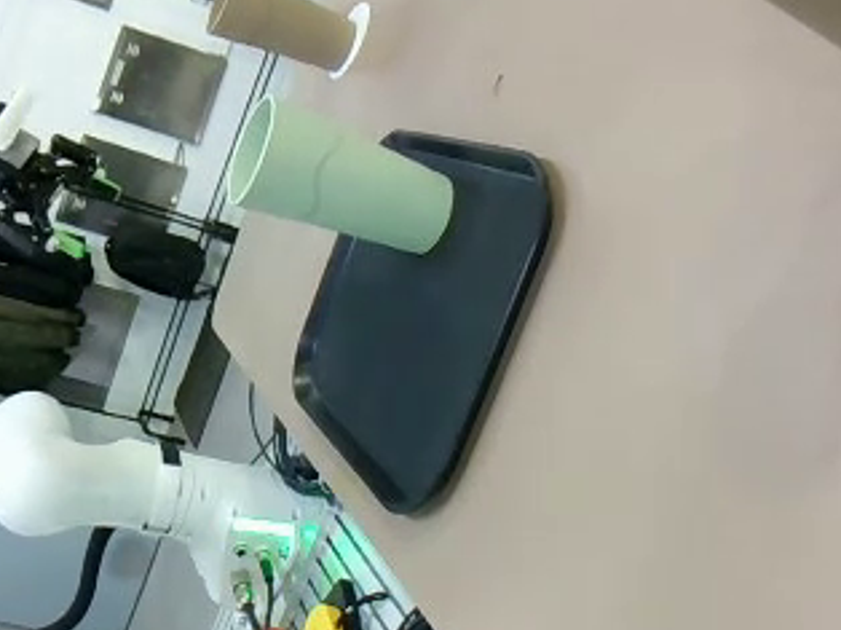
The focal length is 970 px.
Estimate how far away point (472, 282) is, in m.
0.669
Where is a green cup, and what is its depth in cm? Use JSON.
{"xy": [298, 167], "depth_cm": 66.6}
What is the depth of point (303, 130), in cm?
66.4
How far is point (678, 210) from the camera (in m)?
0.481
